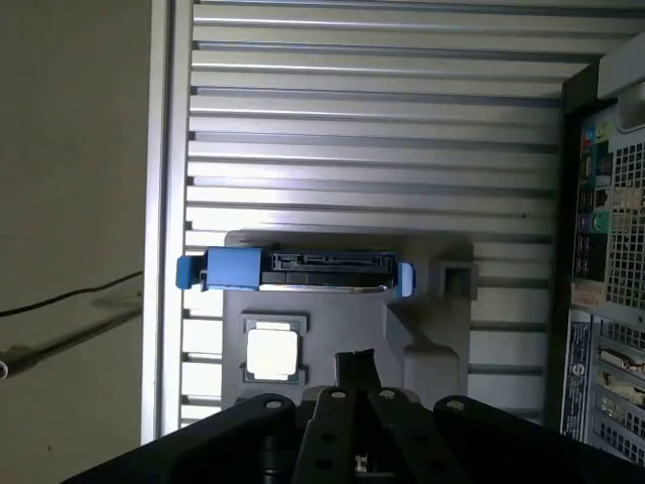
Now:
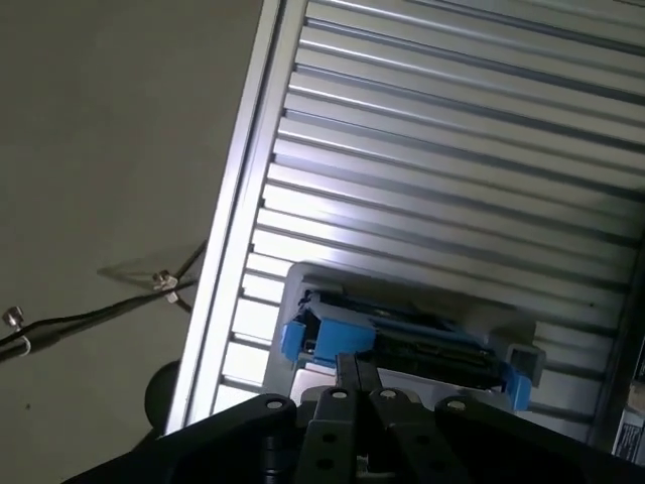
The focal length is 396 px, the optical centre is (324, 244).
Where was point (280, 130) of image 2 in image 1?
[192, 108]
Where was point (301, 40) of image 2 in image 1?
[195, 18]
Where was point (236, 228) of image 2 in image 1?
[170, 211]
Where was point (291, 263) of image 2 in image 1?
[227, 232]
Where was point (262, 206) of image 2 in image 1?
[190, 183]
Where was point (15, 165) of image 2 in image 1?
out of view
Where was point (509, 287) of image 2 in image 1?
[443, 215]
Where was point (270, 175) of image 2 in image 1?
[191, 153]
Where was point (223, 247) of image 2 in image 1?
[161, 230]
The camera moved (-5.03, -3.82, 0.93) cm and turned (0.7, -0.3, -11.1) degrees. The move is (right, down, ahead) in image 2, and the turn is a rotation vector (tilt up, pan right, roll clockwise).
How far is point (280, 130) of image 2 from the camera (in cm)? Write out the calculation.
Match in image 1: (192, 108)
Lens distortion: small
Corrected for the turn = (192, 108) rotated by (-0.7, 0.3, 11.1) degrees = (223, 91)
Shift in x = 223 − 280 = -57 px
Pixels from centre = 223 − 324 = -101 px
Depth = (focal length × move right − pixels from centre × move ahead) ÷ shift = (396 × (-5.03) − (-101) × 0.93) ÷ (-57) = (-1991.88 − (-93.93)) ÷ (-57) = -1897.95 ÷ (-57) = 33.3 cm
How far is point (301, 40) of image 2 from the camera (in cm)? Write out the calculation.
Match in image 1: (195, 18)
Lens distortion: small
Corrected for the turn = (195, 18) rotated by (-0.7, 0.3, 11.1) degrees = (243, 4)
Shift in x = 243 − 301 = -58 px
Pixels from centre = 243 − 324 = -81 px
Depth = (focal length × move right − pixels from centre × move ahead) ÷ shift = (396 × (-5.03) − (-81) × 0.93) ÷ (-58) = (-1991.88 − (-75.33)) ÷ (-58) = -1916.55 ÷ (-58) = 33.0 cm
